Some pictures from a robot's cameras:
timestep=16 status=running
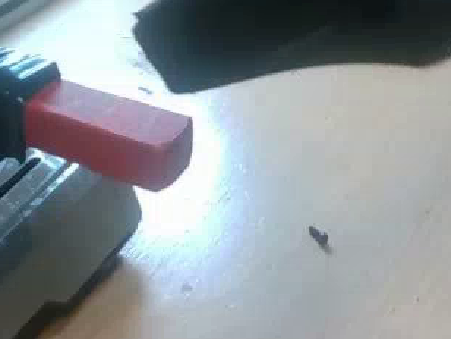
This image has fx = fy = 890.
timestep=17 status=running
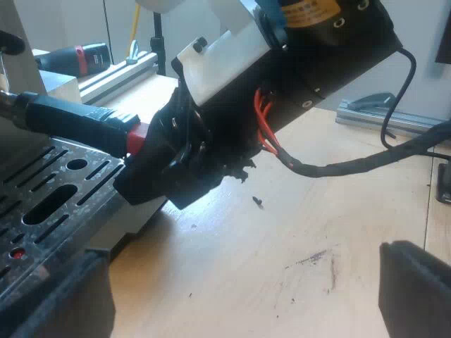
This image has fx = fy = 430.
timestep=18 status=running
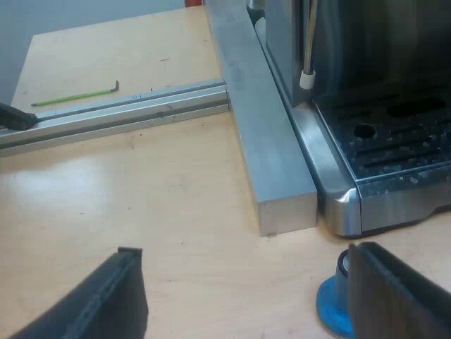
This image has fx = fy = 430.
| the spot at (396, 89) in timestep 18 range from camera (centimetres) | 41.4 |
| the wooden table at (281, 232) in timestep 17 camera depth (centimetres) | 42.4 |
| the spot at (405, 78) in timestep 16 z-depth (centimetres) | 60.7 |
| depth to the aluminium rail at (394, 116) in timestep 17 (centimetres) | 61.0 |
